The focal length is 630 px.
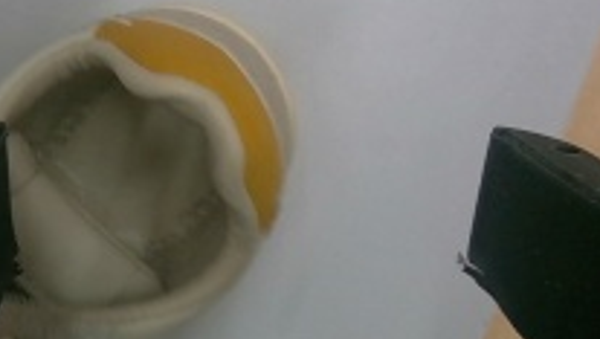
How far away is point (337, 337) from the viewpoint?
0.187 m

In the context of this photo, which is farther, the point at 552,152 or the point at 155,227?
the point at 155,227

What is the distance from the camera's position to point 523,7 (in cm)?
18.1

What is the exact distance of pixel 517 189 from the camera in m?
0.098

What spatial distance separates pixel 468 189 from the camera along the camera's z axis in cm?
18.7

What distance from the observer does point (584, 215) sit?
8.5 cm

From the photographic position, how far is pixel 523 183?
0.316 feet

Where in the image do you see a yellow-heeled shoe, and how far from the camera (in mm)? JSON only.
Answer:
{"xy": [152, 172], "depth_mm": 164}

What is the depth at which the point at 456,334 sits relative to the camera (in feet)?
0.631

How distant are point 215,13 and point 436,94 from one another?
6.4 centimetres

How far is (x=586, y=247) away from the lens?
0.084m

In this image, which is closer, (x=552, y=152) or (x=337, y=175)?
(x=552, y=152)

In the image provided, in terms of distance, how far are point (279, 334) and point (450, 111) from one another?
0.079 m

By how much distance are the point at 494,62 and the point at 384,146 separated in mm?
37

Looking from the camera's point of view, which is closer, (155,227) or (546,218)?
(546,218)

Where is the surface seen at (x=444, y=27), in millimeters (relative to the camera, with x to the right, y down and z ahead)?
(38, -39, 179)

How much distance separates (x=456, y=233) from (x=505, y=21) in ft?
0.196

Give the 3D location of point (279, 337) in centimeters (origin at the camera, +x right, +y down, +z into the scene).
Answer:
(-0.7, 4.8, 18.4)
